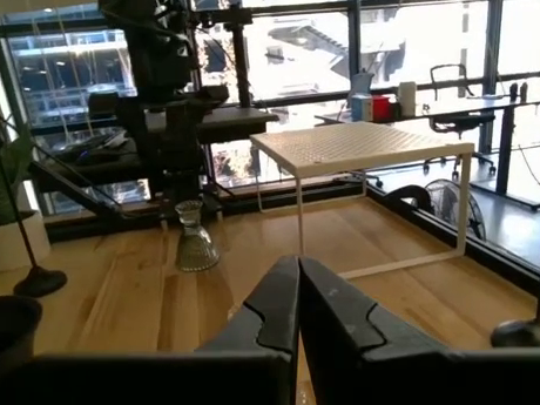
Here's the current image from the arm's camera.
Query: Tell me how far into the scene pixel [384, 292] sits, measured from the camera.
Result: About 44.5 cm from the camera.
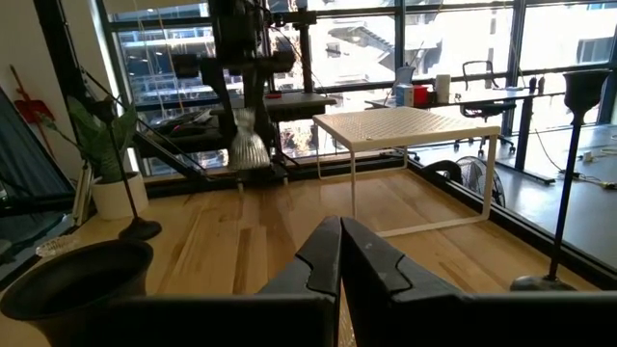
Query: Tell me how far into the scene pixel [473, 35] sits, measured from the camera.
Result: About 358.5 cm from the camera.
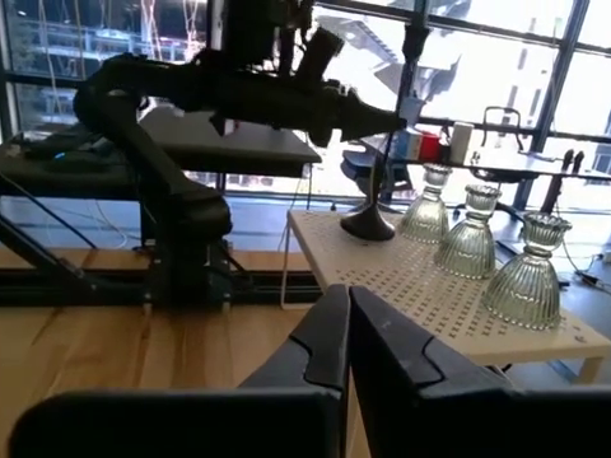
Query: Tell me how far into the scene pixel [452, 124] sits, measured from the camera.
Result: About 354.1 cm from the camera.
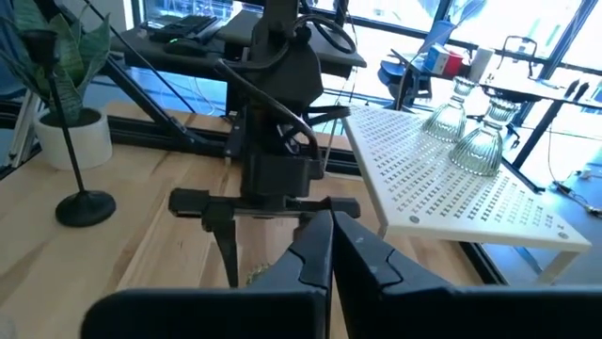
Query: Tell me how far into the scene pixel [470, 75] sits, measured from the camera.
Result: About 209.8 cm from the camera.
